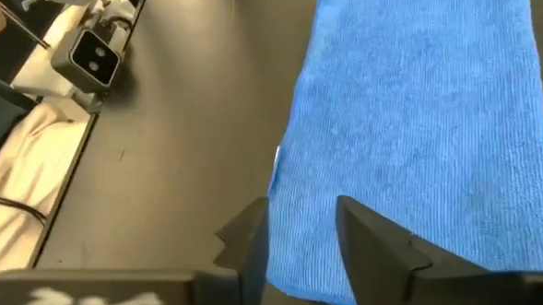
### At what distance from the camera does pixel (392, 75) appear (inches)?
7.8 in.

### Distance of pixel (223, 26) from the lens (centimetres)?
Roughly 29.9 cm from the viewpoint.

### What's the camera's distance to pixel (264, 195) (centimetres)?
Roughly 20.3 cm.

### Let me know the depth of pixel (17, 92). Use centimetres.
Around 74.1 cm.

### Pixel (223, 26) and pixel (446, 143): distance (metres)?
Straight line: 0.231 m.

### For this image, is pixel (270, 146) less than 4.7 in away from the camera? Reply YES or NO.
NO

